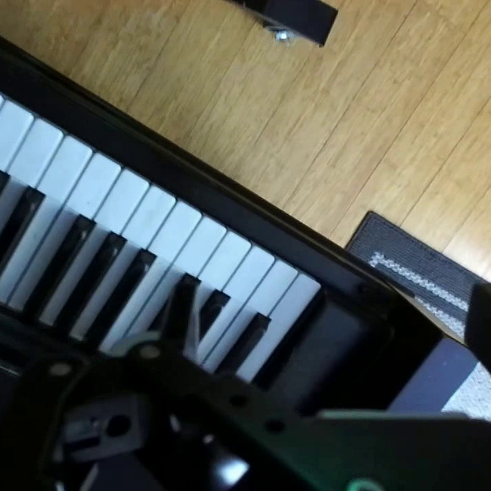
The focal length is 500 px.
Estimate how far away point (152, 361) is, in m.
0.112
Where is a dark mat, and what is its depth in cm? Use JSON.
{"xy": [417, 266], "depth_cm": 123.5}
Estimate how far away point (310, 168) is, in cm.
119.4
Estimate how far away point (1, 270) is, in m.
0.388
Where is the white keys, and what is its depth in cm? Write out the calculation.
Pixel: (95, 185)
Edges: (20, 309), (109, 159)
Apparent span = sqrt((109 - 20)^2 + (309 - 159)^2) = 174 px
Actual span: about 14.3 cm
Depth = focal length * actual span / apparent span = 500 * 14.3 / 174 = 41.1 cm
